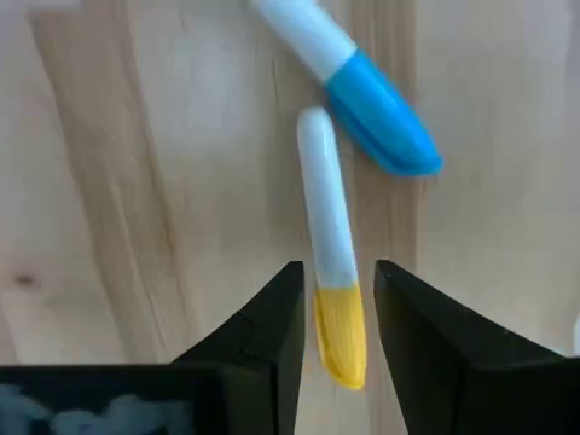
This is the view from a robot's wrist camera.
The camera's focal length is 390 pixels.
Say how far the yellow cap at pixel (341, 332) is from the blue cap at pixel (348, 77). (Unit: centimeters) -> Around 7.1 cm.
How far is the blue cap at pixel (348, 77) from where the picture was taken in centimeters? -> Around 10.0 cm.
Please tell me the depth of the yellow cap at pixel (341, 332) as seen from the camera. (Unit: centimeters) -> Around 11.5 cm.
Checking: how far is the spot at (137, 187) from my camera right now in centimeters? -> Around 11.5 cm.
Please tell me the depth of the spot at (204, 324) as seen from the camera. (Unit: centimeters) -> Around 12.7 cm.
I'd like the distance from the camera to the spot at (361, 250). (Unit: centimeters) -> Around 12.2 cm.
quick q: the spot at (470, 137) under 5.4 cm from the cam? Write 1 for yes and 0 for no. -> 0
